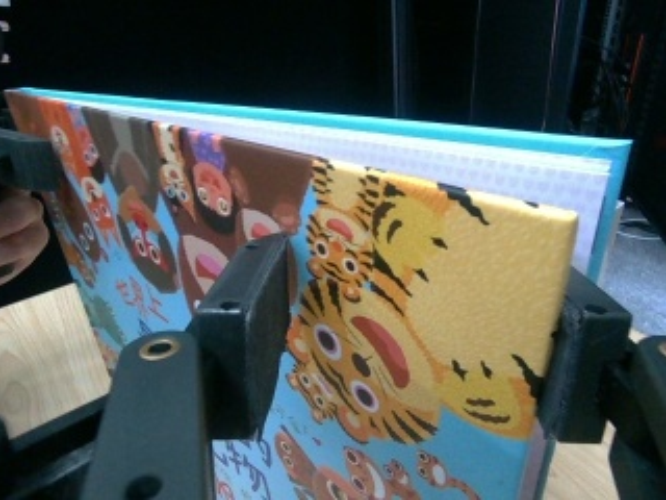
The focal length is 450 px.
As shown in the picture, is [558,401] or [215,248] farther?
[215,248]

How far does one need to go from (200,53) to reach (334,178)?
1.210 m

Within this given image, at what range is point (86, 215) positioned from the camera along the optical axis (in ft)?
0.718

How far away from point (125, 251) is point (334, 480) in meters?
0.133

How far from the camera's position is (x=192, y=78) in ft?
3.756

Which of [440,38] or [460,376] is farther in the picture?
[440,38]

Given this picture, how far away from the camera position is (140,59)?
1.062m

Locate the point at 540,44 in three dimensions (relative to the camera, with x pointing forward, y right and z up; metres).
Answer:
(1.236, 0.576, 0.571)

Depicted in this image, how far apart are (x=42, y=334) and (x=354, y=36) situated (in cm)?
123.4

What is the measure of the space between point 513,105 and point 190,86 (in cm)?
93.7

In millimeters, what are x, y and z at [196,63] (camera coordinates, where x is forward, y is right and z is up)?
(1141, -342, 468)

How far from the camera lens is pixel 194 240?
0.140 m

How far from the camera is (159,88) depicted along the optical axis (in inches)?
43.57

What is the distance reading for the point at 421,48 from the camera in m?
1.468

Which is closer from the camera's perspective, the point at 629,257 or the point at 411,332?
the point at 411,332

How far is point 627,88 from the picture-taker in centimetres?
170.4

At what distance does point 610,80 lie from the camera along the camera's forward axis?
1.689m

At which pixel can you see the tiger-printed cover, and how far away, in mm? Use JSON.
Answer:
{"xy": [371, 259], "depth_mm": 77}
